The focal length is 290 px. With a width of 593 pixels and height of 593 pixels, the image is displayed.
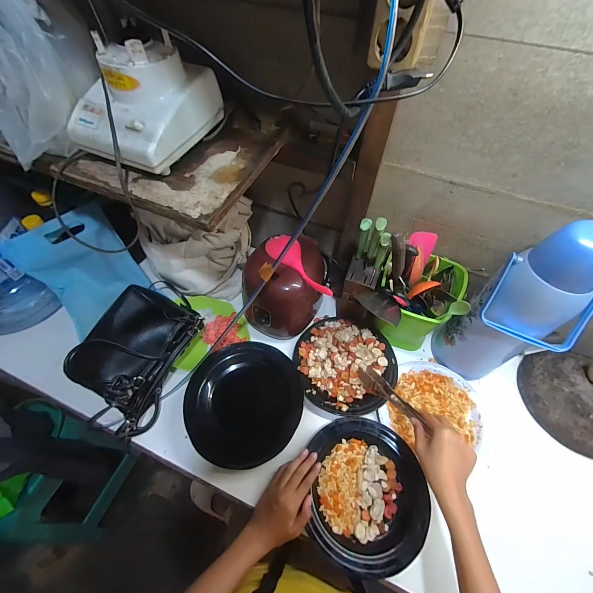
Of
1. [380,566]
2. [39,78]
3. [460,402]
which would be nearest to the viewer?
[39,78]

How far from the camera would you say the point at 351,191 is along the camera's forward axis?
1.715ft

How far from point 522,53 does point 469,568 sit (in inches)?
24.57

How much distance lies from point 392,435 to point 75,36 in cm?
80.6

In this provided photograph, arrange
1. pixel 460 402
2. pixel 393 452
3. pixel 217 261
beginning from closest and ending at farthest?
pixel 393 452 < pixel 460 402 < pixel 217 261

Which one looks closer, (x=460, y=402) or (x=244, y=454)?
(x=244, y=454)

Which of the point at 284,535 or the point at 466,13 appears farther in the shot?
the point at 284,535

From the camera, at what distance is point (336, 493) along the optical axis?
504mm

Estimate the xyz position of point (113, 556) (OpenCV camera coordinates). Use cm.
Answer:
(-68.4, 97.5, 106.8)

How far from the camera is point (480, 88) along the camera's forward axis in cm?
38.8

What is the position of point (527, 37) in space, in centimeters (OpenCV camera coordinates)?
(27.7, -31.2, 34.3)

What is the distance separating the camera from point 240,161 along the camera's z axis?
43.8 centimetres

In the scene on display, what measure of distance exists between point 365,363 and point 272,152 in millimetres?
460

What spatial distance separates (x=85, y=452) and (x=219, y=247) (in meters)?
0.855

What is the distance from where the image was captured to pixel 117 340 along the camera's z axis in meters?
0.562

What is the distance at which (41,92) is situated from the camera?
1.143ft

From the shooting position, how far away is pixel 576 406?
0.567 metres

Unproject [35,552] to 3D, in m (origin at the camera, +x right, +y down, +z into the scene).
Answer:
(-1.002, 0.980, 1.095)

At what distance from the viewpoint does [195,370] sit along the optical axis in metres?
0.586

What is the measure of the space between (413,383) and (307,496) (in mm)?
311

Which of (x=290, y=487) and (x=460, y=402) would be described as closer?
(x=290, y=487)

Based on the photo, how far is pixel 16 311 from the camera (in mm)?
650

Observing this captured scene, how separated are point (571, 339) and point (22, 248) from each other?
1.007 metres
